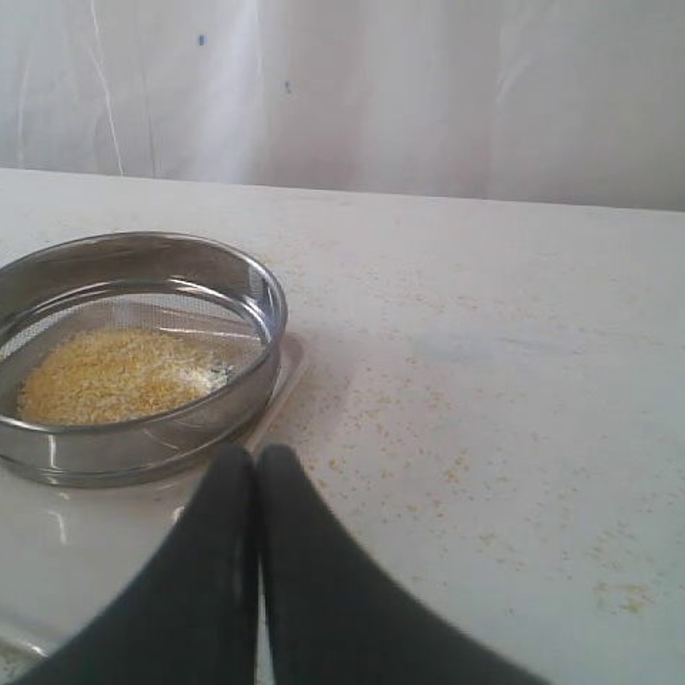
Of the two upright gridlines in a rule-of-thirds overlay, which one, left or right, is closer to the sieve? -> Left
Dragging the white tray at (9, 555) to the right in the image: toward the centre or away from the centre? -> Toward the centre
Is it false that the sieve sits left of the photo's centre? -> No
